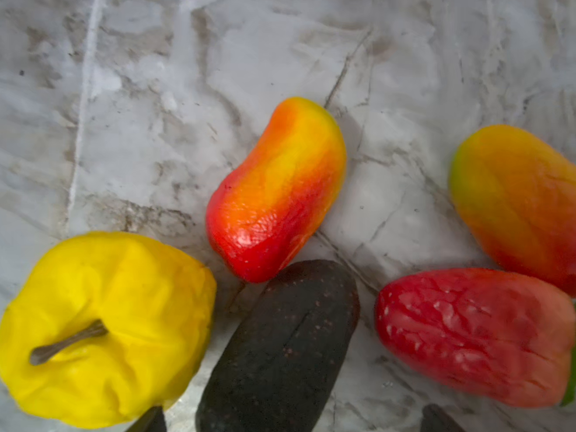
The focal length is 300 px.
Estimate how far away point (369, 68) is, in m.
0.163
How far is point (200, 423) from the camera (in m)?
0.098
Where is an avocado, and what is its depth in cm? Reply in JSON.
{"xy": [275, 375], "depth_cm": 9.7}
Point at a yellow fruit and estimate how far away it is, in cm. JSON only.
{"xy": [102, 329], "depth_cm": 9.6}
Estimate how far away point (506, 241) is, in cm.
12.6
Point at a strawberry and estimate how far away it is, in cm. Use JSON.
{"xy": [471, 336], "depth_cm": 11.2}
